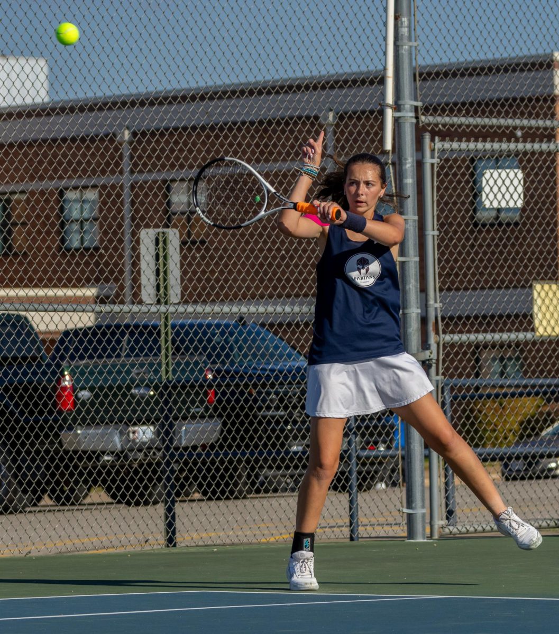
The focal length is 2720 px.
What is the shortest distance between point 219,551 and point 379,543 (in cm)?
100

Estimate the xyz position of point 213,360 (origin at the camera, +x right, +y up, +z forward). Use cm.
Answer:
(-55, -37, 2303)

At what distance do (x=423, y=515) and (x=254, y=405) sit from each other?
19.1ft

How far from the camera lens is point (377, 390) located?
39.2ft

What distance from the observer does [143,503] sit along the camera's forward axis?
24.1 meters

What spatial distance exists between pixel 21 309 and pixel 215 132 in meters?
35.0

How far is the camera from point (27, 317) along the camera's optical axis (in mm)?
24073

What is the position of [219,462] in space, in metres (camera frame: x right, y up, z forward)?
(-0.50, -1.22, 22.83)

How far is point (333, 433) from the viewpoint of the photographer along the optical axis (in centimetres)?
1182

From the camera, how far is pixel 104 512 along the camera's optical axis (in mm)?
24538

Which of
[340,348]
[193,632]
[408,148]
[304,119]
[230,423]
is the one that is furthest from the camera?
[304,119]

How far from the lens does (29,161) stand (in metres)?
56.1

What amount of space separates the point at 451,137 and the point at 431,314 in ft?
4.33

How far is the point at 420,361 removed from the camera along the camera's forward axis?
16519 millimetres

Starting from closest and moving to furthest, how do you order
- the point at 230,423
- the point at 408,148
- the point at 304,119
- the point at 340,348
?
the point at 340,348 < the point at 408,148 < the point at 230,423 < the point at 304,119

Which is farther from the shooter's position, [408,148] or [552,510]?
[552,510]

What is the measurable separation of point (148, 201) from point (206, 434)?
35.1m

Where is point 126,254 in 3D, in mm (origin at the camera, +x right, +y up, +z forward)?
(-3022, 1228, 53854)

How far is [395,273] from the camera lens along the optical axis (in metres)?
12.2

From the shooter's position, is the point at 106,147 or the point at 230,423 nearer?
the point at 230,423

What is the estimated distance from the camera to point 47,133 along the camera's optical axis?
3263cm

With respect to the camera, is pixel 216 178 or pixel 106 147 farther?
pixel 106 147

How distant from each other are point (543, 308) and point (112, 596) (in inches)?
261
